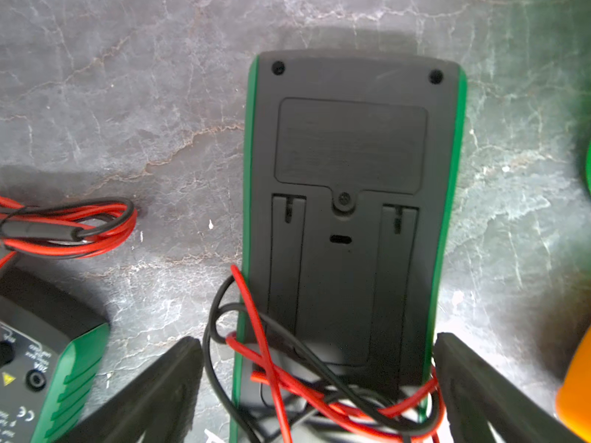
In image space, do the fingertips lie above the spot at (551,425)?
Yes
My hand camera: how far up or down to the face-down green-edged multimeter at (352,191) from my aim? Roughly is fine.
Up: 2 in
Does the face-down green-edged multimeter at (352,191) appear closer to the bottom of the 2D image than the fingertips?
No
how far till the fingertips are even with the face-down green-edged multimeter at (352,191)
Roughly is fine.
1 in
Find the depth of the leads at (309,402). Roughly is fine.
4 in
